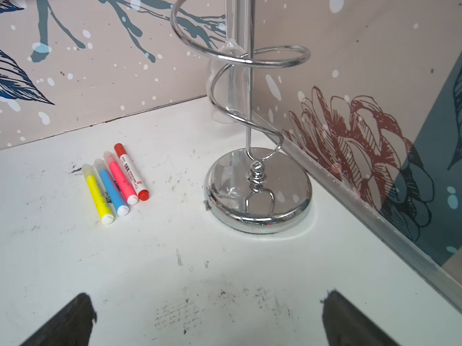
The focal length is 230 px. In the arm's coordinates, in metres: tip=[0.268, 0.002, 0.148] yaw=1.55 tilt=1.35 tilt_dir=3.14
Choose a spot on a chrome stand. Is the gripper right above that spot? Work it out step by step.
Chrome stand: at (258, 199)
Where the gripper would land: below the image
Offset right in the image ≈ 0.061 m
Offset up in the image ≈ 0.168 m
Image right, in the arm's axes = (cos(yaw), sin(yaw)) = (cos(1.55), sin(1.55)) = (0.021, 1.000)
Image up, in the arm's axes = (-sin(yaw), cos(yaw)) = (-1.000, 0.021)
Move = offset right × image right + offset up × image up = 0.061 × (0.021, 1.000) + 0.168 × (-1.000, 0.021) = (-0.167, 0.065) m
Target = tip + move = (0.268, 0.002) + (-0.167, 0.065) = (0.101, 0.067) m
Length of the move = √((-0.167)² + 0.065²) = 0.179 m
Lined up (within 0.02 m)? 0.179 ≥ 0.02, so no
